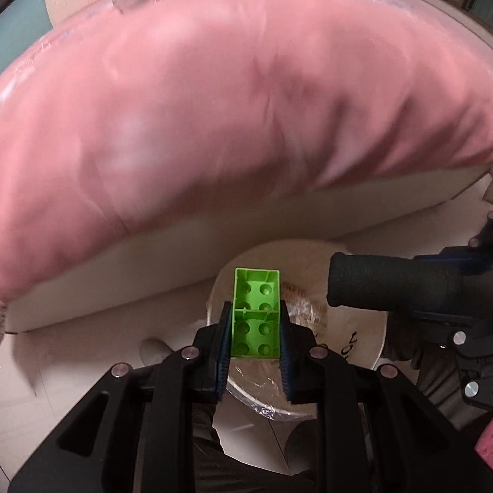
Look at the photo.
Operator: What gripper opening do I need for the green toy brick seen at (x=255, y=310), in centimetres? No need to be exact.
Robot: About 2 centimetres.
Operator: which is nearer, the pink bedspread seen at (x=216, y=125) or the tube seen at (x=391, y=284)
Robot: The pink bedspread.
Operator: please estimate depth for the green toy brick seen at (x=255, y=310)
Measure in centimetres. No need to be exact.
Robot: About 10 centimetres.
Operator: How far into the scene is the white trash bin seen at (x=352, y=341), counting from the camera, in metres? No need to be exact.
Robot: About 0.35 metres.
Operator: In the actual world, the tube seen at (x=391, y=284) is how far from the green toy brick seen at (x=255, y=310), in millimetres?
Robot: About 76 millimetres.
